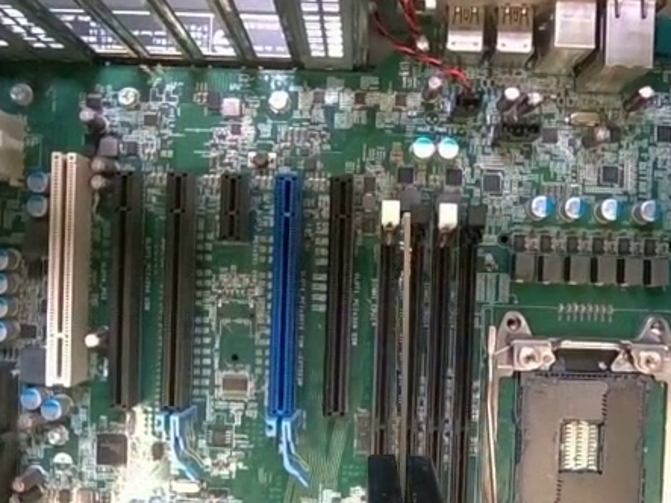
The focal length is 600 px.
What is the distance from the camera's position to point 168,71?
23.8 centimetres

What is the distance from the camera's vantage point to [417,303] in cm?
22.8

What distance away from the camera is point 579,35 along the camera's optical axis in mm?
205

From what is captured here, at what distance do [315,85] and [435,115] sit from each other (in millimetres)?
48

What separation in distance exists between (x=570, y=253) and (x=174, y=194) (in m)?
0.152

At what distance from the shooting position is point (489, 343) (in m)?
0.226

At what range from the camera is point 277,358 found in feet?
0.721

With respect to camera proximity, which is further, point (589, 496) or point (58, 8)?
point (589, 496)

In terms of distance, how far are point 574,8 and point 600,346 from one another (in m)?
0.122

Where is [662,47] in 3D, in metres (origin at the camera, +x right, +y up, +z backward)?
(0.124, 0.077, -0.226)

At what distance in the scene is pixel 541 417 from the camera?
22.4 centimetres

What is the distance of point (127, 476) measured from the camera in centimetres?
23.1

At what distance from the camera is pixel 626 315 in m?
0.227

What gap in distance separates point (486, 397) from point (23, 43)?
0.215 meters

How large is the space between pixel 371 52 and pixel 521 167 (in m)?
0.073

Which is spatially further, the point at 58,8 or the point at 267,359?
the point at 267,359

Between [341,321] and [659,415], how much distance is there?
0.130 metres

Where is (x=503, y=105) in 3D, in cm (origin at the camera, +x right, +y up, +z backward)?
(6.4, 5.5, -22.7)

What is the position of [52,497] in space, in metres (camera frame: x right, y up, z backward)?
(-0.112, -0.097, -0.231)

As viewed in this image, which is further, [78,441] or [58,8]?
[78,441]

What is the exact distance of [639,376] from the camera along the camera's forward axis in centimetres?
22.3
